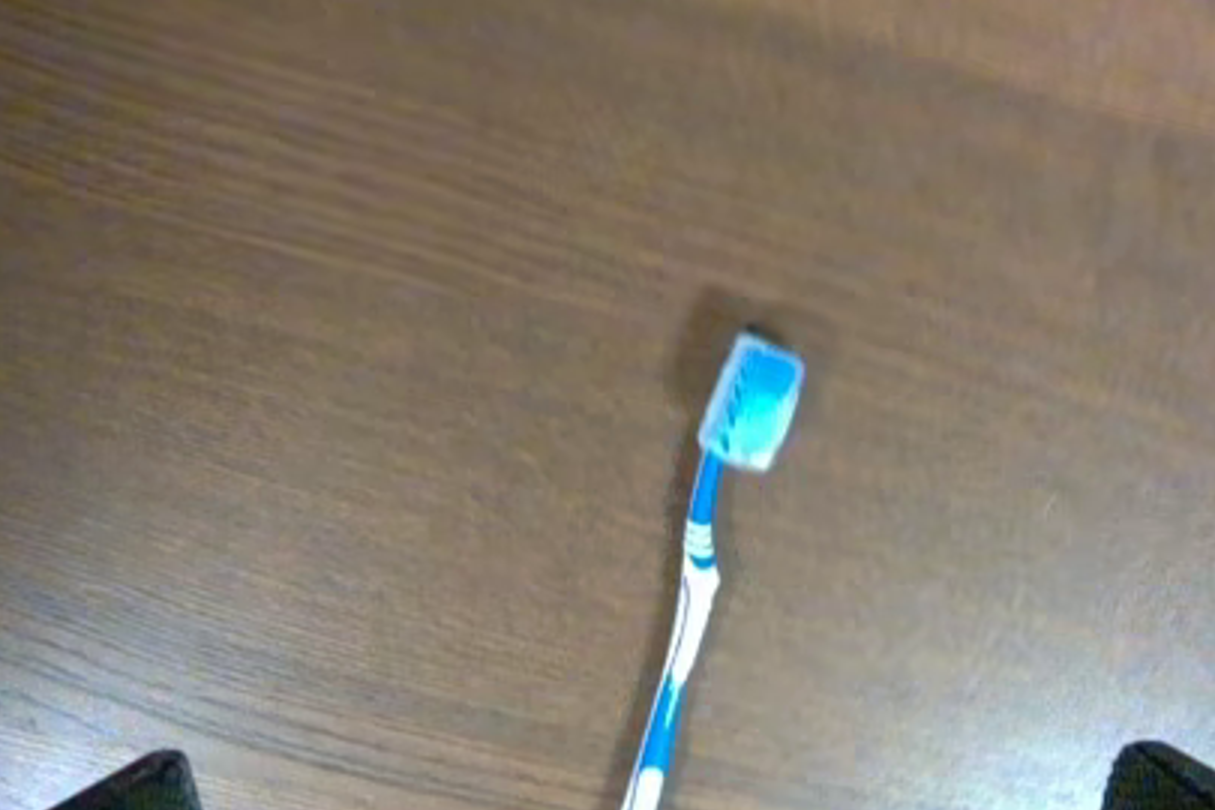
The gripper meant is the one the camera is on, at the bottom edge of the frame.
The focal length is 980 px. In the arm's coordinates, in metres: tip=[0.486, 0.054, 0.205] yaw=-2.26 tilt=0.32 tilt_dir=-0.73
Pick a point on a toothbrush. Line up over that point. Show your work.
Toothbrush: pixel (760, 382)
Going straight down, the gripper lands at: (655, 469)
Error right in the image ≈ 0.031 m
Error up in the image ≈ 0.028 m
Image right, in the arm's axes = (cos(yaw), sin(yaw)) = (cos(-2.26), sin(-2.26)) = (-0.636, -0.772)
Image up, in the arm's axes = (-sin(yaw), cos(yaw)) = (0.772, -0.636)
Move = error right × image right + error up × image up = 0.031 × (-0.636, -0.772) + 0.028 × (0.772, -0.636) = (0.002, -0.042) m
Goal = tip + move = (0.486, 0.054) + (0.002, -0.042) = (0.488, 0.012) m
Distance to move = √(0.002² + (-0.042)²) = 0.042 m
Lined up already (within 0.02 m)? 0.042 ≥ 0.02, so no
